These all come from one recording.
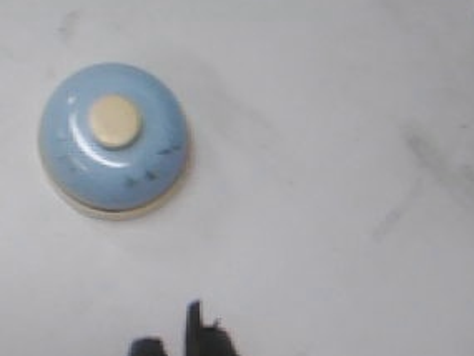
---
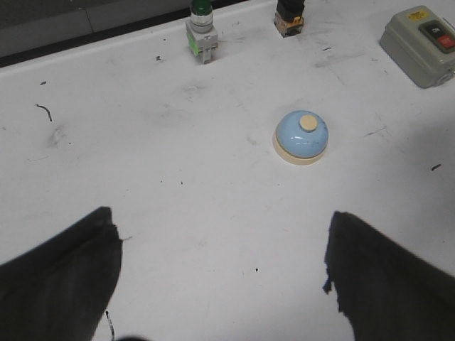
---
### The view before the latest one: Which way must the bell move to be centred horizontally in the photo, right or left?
Right

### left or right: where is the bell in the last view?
Right

